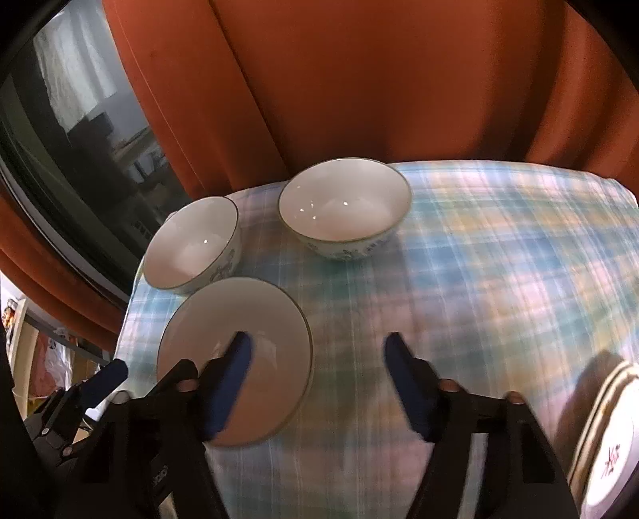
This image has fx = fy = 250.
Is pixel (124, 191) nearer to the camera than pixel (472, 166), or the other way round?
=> Pixel (472, 166).
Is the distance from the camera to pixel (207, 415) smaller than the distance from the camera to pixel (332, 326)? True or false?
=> True.
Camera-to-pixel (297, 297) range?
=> 24.6 cm.
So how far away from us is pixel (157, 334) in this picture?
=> 25.1 cm.
